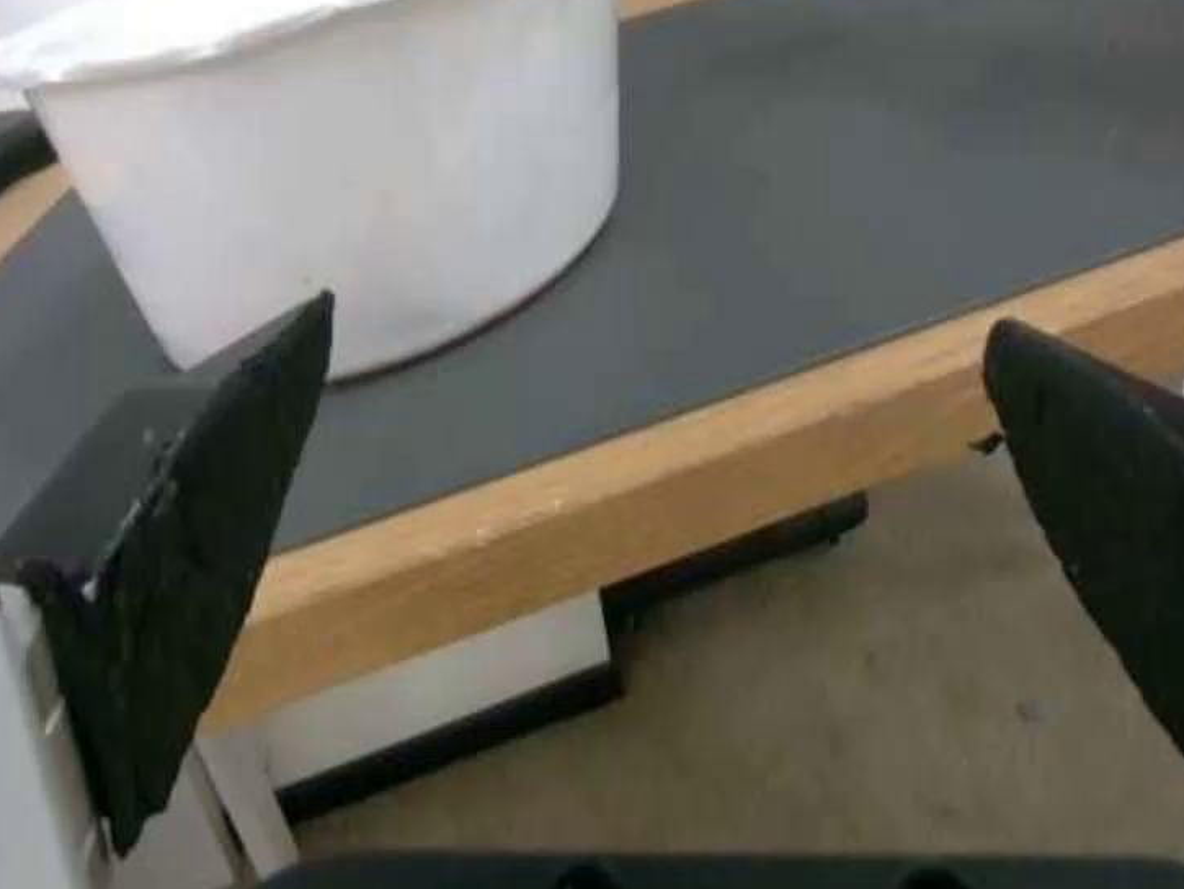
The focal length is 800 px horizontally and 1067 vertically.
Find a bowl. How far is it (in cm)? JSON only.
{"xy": [350, 136], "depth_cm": 23.1}
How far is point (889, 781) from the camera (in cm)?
100.1
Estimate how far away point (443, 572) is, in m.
0.22
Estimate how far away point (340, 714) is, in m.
1.08
